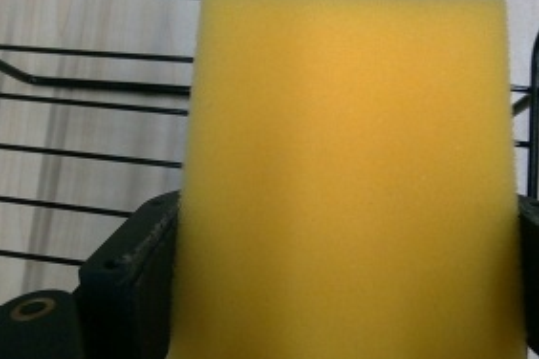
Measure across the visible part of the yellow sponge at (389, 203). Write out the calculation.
Actual span ≈ 6.6 cm
Edges: (182, 203), (515, 203)
Span in pixels = 515 − 182 = 333 px
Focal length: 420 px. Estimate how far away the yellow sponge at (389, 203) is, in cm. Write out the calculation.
Depth = focal length × actual span ÷ span in pixels = 420 × 6.6 ÷ 333 = 8.3 cm
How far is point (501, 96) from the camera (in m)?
0.09
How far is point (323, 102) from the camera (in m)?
0.08
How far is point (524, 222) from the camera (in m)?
0.08
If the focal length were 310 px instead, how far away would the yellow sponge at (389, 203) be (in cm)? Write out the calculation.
Depth = focal length × actual span ÷ span in pixels = 310 × 6.6 ÷ 333 = 6.1 cm
